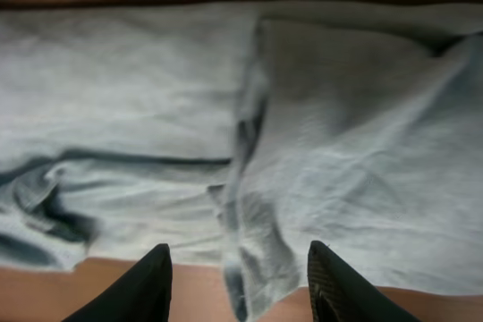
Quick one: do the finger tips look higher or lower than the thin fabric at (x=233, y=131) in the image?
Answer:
Lower.
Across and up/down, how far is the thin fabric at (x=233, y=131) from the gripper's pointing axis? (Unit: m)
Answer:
0.002 m left, then 0.025 m up.
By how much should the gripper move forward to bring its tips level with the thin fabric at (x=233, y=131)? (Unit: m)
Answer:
Around 0.064 m.
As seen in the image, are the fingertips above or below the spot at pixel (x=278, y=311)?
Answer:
Above.
